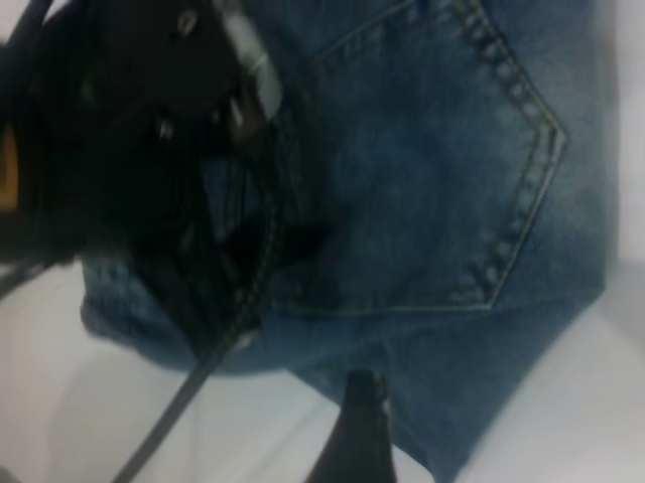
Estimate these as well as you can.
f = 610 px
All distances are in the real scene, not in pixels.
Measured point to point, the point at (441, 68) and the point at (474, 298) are 0.099 meters apart.
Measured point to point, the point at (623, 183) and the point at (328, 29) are 0.148 meters apart.
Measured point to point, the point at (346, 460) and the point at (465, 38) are 0.211 meters apart.
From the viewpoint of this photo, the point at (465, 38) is 0.256 meters away.
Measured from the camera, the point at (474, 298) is 0.262 meters away.
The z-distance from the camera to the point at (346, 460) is 0.091 meters.
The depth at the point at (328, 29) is 0.292 meters.
